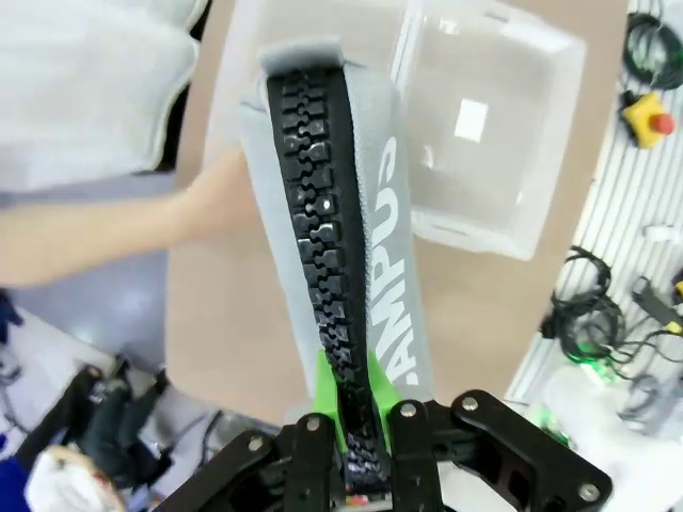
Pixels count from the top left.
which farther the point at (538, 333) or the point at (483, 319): point at (538, 333)
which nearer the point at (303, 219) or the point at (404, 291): point at (303, 219)
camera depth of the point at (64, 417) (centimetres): 156.3
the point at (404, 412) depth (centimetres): 10.4
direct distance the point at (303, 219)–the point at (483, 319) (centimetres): 50.6
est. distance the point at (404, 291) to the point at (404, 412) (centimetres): 6.8
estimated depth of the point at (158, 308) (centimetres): 167.4
